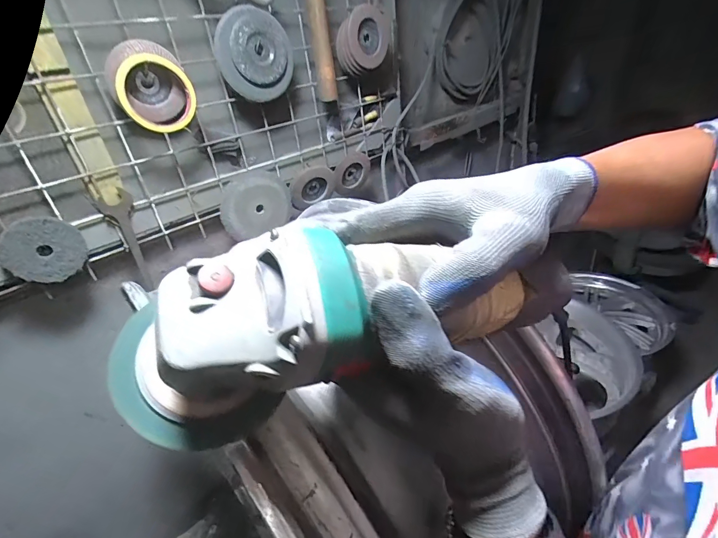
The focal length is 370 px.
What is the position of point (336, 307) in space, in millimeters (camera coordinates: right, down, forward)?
(-10, 17, 164)

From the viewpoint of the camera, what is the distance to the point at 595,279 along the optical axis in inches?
56.34

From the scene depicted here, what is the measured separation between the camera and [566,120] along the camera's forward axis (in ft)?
5.32

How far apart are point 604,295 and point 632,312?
12.6cm

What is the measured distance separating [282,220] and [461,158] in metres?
0.68

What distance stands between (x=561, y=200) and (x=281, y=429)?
0.771ft

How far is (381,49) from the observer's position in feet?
2.22

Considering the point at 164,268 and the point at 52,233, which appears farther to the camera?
the point at 164,268

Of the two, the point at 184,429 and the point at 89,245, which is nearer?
the point at 184,429

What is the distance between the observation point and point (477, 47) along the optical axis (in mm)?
983

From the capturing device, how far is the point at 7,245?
17.64 inches

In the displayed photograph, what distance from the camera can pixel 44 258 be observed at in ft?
1.56

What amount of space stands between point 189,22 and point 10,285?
16.72 inches

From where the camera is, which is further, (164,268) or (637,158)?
(164,268)

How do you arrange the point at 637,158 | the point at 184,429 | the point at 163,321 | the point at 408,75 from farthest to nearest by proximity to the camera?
the point at 408,75, the point at 637,158, the point at 184,429, the point at 163,321

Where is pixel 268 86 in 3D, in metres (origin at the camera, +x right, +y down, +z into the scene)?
(-0.141, -0.284, 0.574)

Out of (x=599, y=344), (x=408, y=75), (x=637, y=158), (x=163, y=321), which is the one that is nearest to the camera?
(x=163, y=321)

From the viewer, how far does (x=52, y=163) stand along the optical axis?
18.41 inches

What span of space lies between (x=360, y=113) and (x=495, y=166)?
27.18 inches

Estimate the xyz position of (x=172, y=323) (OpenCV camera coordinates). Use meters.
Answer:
(-0.082, 0.024, 0.161)

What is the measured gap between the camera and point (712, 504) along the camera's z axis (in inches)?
8.23

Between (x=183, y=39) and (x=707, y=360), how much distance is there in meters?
2.22

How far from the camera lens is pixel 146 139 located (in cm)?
52.3
